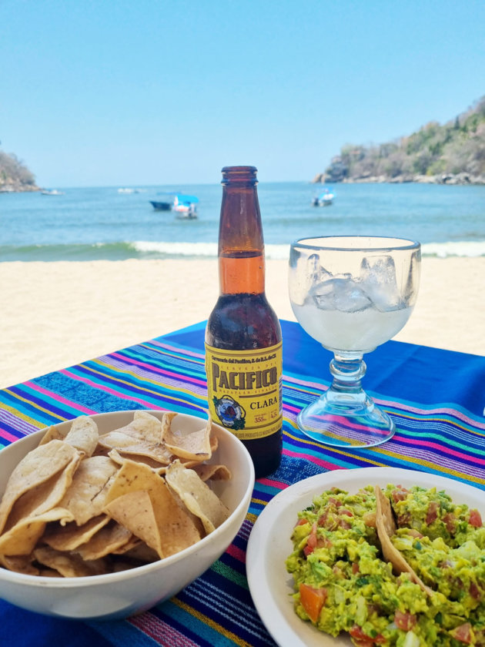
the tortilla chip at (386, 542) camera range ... 344 millimetres
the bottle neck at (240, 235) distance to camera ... 474 millimetres
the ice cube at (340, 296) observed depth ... 516 millimetres
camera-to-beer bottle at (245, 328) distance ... 458 millimetres
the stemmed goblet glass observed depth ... 512 millimetres
